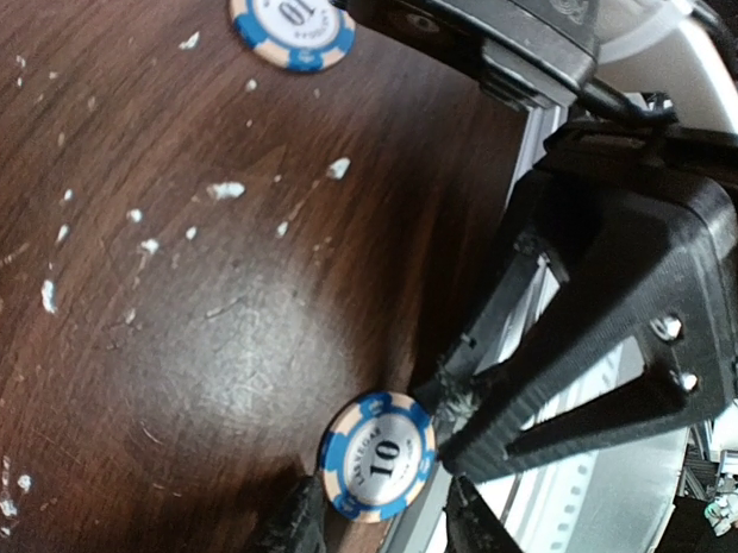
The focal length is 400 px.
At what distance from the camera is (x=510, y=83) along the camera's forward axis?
0.068 m

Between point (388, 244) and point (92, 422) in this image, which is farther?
point (388, 244)

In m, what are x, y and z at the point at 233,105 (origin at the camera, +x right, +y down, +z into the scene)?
(-0.034, -0.043, 0.090)

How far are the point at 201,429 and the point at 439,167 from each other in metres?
0.108

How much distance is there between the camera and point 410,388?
0.386ft

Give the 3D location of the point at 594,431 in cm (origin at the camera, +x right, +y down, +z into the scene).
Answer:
(5.7, 3.9, 8.6)

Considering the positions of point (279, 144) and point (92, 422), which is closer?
point (92, 422)

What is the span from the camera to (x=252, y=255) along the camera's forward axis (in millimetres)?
92

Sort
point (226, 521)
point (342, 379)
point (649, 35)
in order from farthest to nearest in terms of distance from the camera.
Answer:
point (342, 379) → point (226, 521) → point (649, 35)

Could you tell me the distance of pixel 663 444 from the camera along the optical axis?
1.048 ft

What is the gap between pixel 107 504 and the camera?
65mm

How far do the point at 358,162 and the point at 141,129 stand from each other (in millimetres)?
60

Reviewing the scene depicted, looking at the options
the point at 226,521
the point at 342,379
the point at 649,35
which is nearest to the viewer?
the point at 649,35

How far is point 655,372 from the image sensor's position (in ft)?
0.270

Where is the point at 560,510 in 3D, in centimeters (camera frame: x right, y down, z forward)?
(10.0, 12.4, 17.0)

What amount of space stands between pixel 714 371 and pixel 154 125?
5.55 inches

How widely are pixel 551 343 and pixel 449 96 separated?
103 mm

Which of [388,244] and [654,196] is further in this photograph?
[388,244]

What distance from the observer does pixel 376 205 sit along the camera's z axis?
0.114m

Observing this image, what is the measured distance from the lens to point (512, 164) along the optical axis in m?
0.160

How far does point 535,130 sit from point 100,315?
7.38 inches

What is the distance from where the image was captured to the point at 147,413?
0.074 meters

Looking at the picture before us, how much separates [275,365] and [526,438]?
0.067 m
